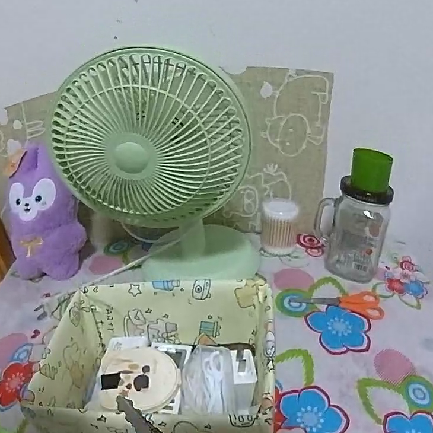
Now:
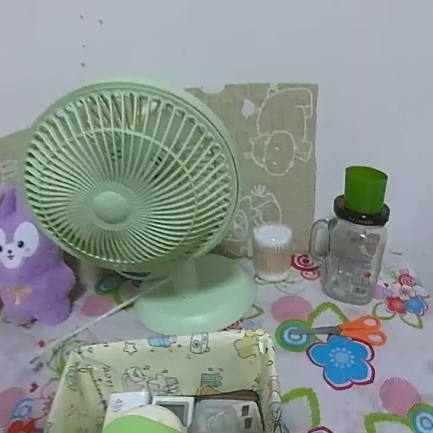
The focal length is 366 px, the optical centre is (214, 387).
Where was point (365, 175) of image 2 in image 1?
[371, 156]
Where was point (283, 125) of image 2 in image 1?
[298, 109]
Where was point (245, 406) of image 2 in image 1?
[240, 352]
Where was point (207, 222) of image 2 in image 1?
[219, 180]
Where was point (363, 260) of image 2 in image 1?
[366, 240]
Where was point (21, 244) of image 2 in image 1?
[38, 198]
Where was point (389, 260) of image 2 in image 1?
[393, 247]
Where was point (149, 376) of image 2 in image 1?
[150, 320]
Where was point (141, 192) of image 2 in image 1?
[160, 145]
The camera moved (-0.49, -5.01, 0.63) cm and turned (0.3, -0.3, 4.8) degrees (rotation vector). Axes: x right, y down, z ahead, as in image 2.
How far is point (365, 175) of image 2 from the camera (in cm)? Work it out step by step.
Same point in image 1: (371, 156)
Lens distortion: too large to triangulate
Depth ≈ 34.7 cm
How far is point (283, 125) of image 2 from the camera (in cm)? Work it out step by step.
Same point in image 1: (298, 109)
Lens distortion: too large to triangulate
Depth ≈ 40.3 cm
